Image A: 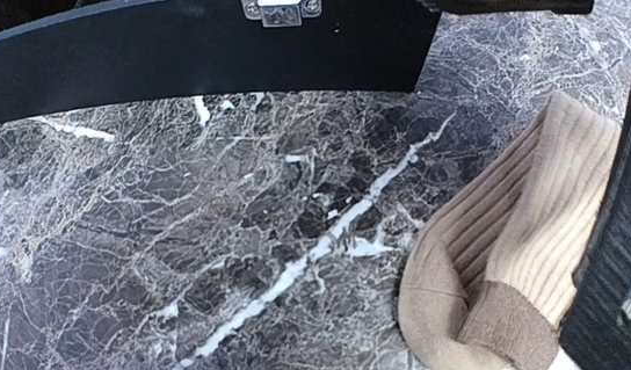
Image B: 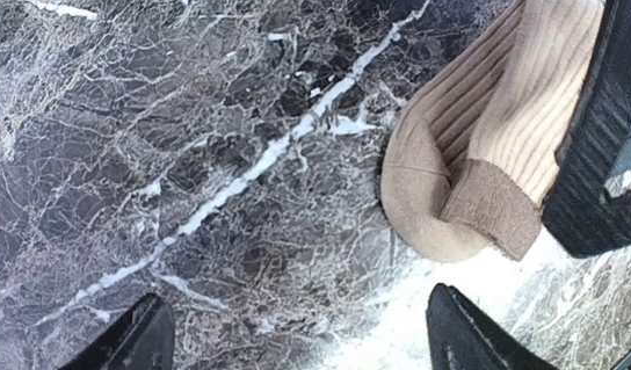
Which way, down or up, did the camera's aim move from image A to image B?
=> Down.
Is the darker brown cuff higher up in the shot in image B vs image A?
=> Yes.
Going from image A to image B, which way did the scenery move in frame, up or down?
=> Up.
